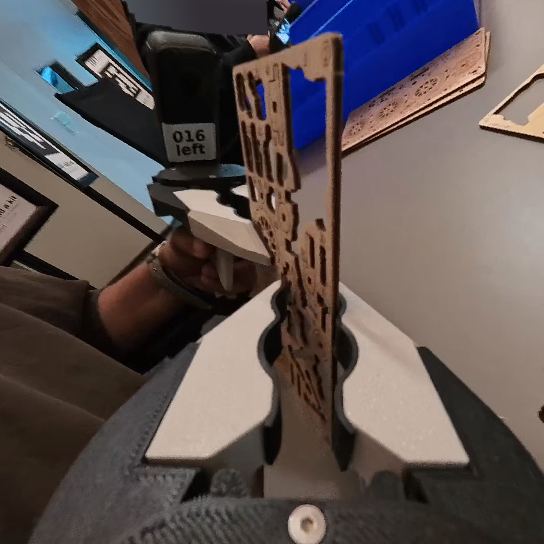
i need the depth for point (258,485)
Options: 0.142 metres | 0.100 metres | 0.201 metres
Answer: 0.201 metres
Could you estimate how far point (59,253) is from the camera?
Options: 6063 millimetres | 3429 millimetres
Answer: 3429 millimetres
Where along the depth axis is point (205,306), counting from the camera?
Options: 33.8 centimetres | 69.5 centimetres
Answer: 33.8 centimetres
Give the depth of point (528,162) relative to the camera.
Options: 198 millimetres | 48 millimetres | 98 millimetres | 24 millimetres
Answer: 198 millimetres
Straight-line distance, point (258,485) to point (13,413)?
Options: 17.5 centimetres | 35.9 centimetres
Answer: 17.5 centimetres
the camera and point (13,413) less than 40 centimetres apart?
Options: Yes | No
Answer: Yes
